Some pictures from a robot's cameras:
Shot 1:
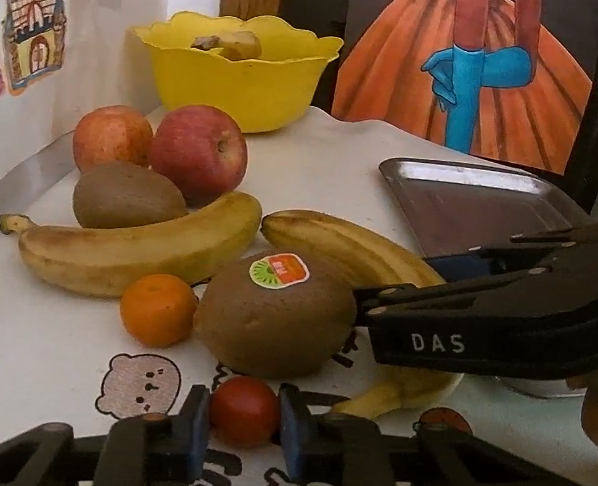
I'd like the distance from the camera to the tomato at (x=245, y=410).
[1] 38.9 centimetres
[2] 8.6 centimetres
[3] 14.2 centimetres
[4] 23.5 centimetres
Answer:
[3] 14.2 centimetres
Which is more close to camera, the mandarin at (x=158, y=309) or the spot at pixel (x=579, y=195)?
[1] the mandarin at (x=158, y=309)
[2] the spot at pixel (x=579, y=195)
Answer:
[1] the mandarin at (x=158, y=309)
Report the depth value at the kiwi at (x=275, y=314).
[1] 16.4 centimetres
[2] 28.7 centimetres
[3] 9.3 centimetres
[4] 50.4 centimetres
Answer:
[1] 16.4 centimetres
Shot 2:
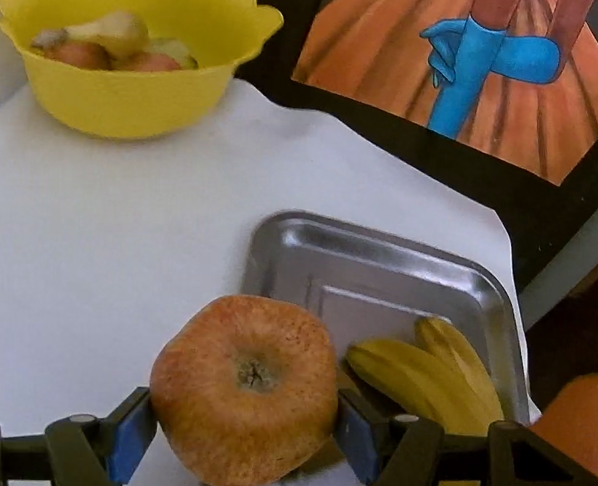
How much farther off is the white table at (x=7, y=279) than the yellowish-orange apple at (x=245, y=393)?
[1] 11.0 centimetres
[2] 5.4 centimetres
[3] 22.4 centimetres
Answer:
[1] 11.0 centimetres
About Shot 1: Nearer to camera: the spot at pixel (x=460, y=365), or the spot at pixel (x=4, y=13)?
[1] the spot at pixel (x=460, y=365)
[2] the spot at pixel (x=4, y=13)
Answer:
[1] the spot at pixel (x=460, y=365)
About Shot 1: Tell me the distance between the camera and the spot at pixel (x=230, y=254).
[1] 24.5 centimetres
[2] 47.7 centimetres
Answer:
[1] 24.5 centimetres
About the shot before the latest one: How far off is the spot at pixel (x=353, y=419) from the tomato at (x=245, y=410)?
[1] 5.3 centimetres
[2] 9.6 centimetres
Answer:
[1] 5.3 centimetres
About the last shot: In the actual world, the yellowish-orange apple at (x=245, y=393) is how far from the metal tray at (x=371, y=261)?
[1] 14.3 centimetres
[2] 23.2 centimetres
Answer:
[2] 23.2 centimetres
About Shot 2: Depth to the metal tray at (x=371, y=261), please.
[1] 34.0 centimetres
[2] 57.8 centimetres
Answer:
[1] 34.0 centimetres
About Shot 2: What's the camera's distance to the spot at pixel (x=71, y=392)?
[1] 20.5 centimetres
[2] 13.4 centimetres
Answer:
[1] 20.5 centimetres
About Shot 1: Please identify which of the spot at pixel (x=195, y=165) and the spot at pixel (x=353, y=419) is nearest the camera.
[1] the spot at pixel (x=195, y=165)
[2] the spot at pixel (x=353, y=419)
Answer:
[2] the spot at pixel (x=353, y=419)
